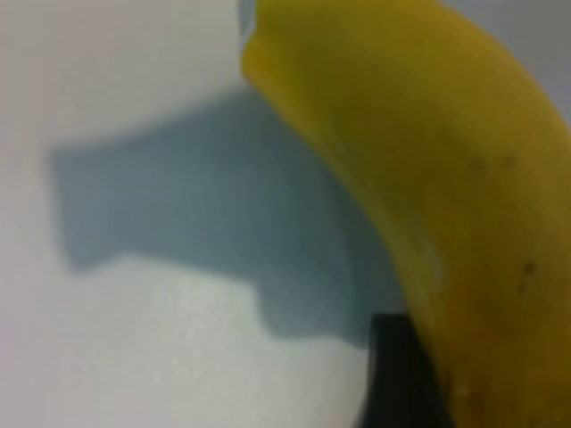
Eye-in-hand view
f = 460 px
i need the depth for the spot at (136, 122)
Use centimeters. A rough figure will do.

Looks like 11 centimeters.

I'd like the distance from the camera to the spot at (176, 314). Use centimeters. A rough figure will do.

I'd estimate 12 centimeters.

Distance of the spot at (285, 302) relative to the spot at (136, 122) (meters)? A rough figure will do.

roughly 0.06 meters

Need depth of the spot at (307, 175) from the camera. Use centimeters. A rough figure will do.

Roughly 12 centimeters from the viewpoint.

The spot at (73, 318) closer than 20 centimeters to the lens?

yes

